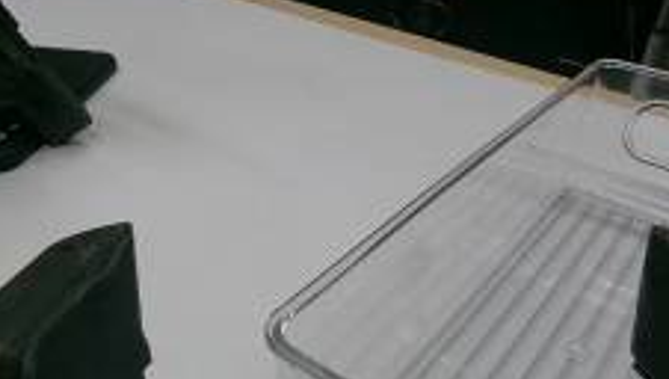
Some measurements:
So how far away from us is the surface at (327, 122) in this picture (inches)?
16.1 in.

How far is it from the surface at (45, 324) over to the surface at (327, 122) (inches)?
13.8 in.

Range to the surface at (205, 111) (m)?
0.412 m.

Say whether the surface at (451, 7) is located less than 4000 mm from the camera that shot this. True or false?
True.

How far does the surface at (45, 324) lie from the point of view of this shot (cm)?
6.6 cm.

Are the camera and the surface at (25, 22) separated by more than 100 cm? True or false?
False.

